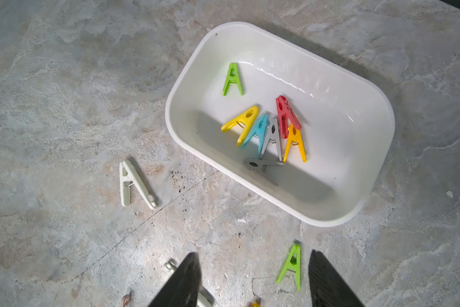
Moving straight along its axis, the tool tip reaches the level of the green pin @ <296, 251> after 4.7 in.
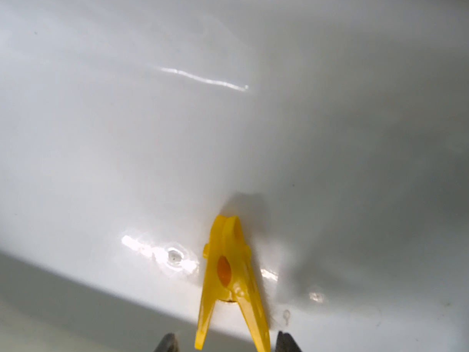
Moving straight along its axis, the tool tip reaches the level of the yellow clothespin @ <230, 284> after 0.4 in.
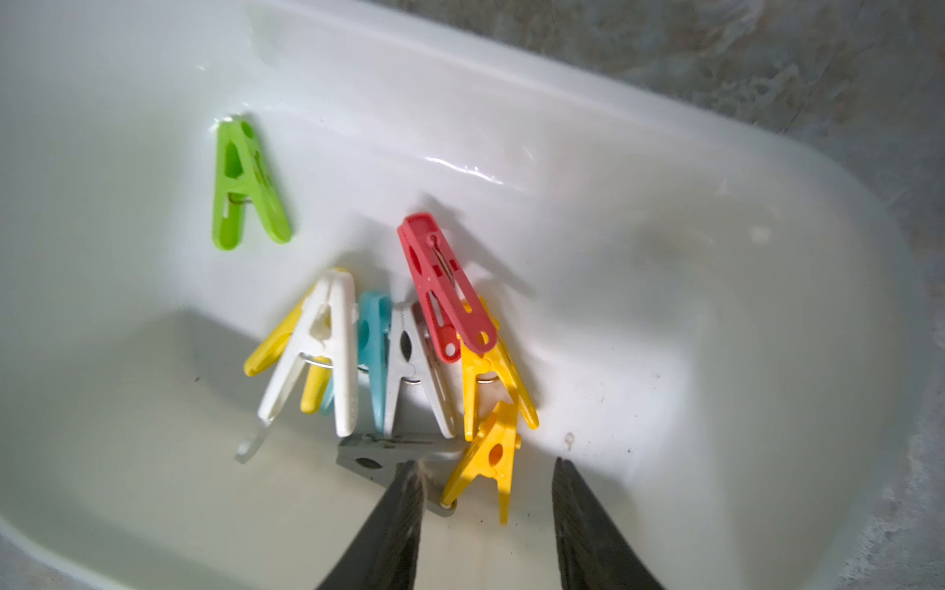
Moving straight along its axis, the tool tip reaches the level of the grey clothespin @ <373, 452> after 1.4 in.
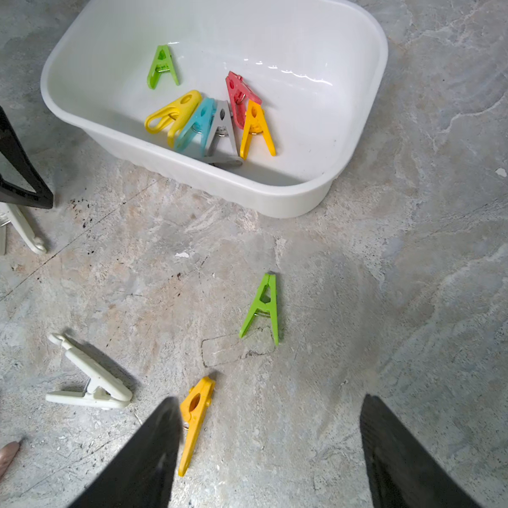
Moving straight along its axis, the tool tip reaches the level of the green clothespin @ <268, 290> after 4.8 in.
